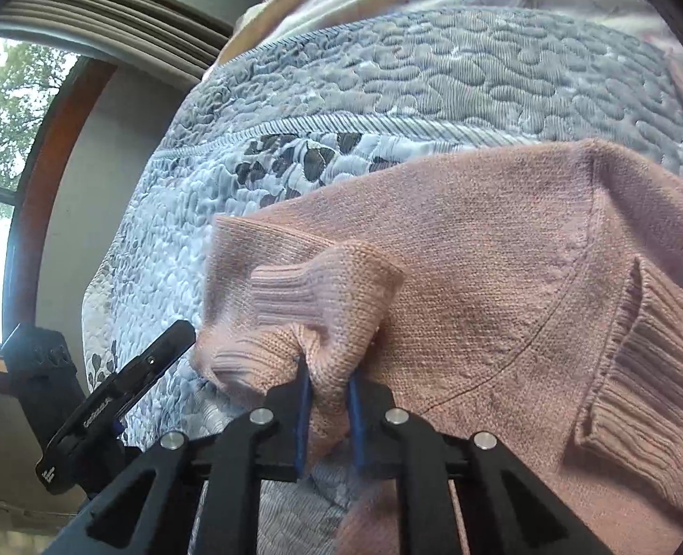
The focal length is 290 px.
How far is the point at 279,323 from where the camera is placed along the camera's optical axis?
14.1 cm

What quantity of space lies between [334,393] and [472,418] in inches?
2.45

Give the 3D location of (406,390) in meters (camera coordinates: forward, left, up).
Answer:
(0.126, -0.031, -0.053)

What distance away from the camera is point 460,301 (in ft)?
0.409

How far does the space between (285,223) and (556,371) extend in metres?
0.178

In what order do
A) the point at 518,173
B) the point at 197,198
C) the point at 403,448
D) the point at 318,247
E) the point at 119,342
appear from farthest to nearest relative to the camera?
the point at 119,342
the point at 197,198
the point at 318,247
the point at 518,173
the point at 403,448

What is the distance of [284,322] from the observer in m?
0.140

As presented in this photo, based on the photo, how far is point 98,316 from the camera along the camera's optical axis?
1.316 feet

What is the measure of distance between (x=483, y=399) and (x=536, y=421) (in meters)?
0.027

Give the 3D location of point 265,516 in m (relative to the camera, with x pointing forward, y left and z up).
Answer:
(0.144, 0.050, -0.163)

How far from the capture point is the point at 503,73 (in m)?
0.135

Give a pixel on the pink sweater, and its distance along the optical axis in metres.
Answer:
[493,284], 0.118 metres

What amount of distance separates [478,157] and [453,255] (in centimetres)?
5.7

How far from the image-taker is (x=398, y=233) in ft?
0.489

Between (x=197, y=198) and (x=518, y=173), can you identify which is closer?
(x=518, y=173)

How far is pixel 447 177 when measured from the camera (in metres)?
0.140

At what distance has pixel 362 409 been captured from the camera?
0.276 ft

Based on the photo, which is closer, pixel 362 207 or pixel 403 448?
pixel 403 448
